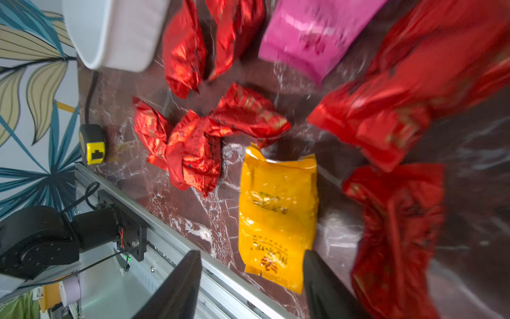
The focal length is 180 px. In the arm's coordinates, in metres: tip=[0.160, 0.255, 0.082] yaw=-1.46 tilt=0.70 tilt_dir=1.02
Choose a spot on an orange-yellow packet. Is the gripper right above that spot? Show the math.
Orange-yellow packet: pixel (277, 215)
Going straight down, the gripper lands at: (276, 235)
Gap right in the picture: about 0.000 m
Gap up in the picture: about 0.012 m
Picture right, in the arm's axes = (cos(yaw), sin(yaw)) = (cos(-1.46), sin(-1.46)) = (0.111, -0.994)
Picture up, in the arm's axes = (-sin(yaw), cos(yaw)) = (0.994, 0.111)
Move = gap right * picture right + gap up * picture up = 0.000 * (0.111, -0.994) + 0.012 * (0.994, 0.111) = (0.012, 0.001) m
Target = tip + move = (0.160, 0.255) + (0.012, 0.001) = (0.172, 0.256) m
Length of the move = sqrt(0.012^2 + 0.001^2) = 0.012 m
Lined up (within 0.02 m)? 0.012 < 0.02, so yes
